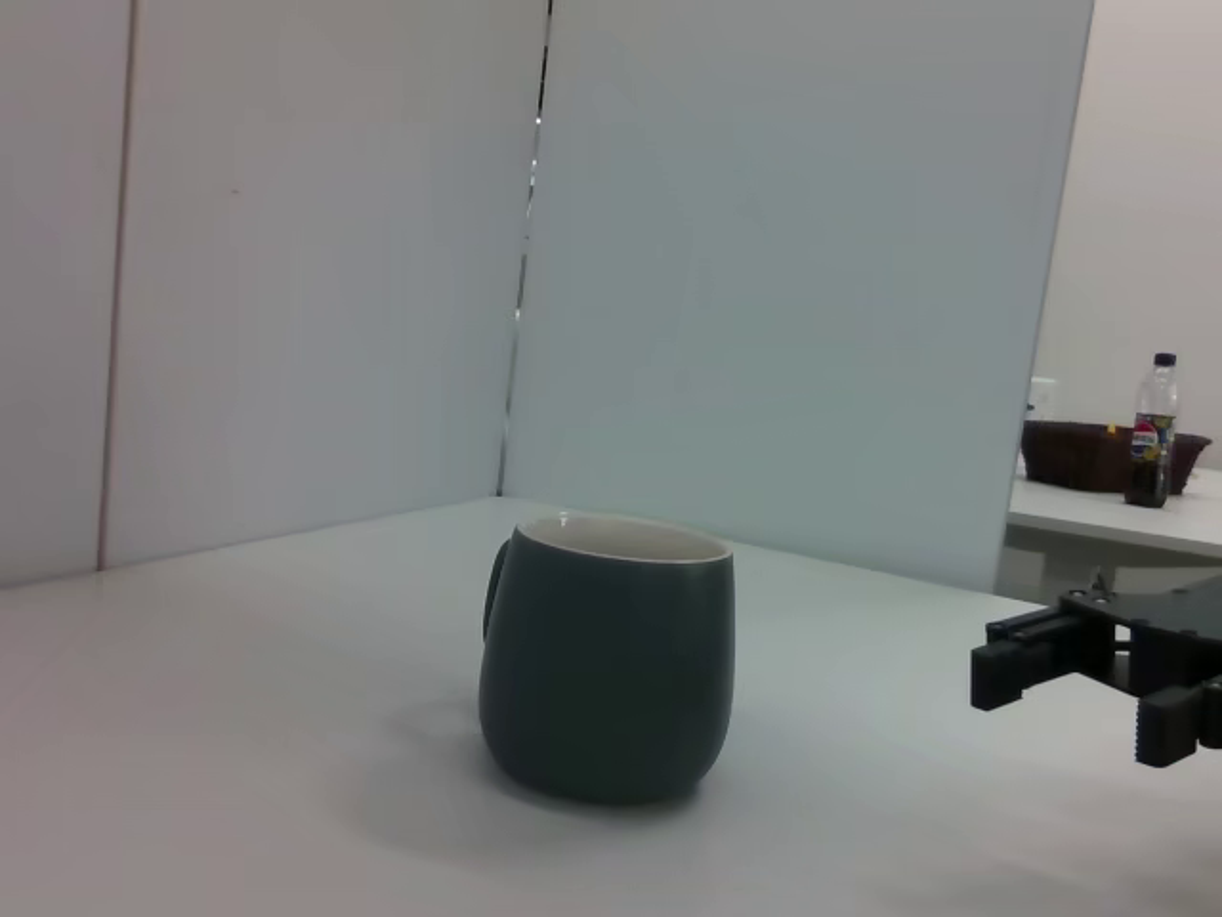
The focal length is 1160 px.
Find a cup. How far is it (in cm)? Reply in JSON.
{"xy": [608, 612], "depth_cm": 40.0}
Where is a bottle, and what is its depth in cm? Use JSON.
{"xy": [1156, 396], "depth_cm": 141.1}
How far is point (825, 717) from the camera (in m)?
0.524
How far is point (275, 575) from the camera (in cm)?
66.0
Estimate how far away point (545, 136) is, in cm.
99.2
